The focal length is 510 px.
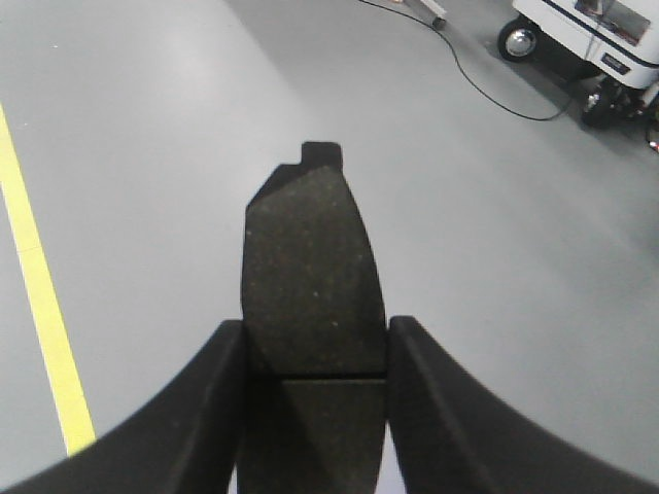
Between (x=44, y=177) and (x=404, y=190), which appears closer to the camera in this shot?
(x=44, y=177)

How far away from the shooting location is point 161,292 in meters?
1.24

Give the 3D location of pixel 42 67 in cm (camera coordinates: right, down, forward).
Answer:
(-92.1, -53.1, 171.8)

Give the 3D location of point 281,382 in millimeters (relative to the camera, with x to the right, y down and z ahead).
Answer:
(-8, 36, 117)

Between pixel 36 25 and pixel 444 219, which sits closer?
pixel 444 219

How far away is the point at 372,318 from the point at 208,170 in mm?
1477

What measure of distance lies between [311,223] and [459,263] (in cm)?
143.2

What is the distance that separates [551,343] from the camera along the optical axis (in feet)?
4.45

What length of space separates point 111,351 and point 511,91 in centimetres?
184.2

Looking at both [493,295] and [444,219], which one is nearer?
[493,295]

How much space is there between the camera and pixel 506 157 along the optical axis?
1855 millimetres

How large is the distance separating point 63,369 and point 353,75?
1483 mm

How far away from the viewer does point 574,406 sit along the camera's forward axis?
1.25m

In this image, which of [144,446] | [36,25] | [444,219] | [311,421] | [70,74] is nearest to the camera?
[144,446]

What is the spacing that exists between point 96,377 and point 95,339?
0.09m

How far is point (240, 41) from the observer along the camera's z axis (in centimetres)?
204.7

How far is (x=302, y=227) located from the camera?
0.12 m

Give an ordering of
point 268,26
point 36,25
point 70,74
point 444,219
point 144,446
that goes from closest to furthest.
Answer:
1. point 144,446
2. point 444,219
3. point 70,74
4. point 36,25
5. point 268,26

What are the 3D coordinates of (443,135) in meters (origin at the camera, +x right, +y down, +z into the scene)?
(0.465, -0.334, 1.880)

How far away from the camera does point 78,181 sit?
4.668ft

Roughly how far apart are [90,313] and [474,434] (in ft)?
4.08

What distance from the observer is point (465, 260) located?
4.906 ft

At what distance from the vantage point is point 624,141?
2059mm
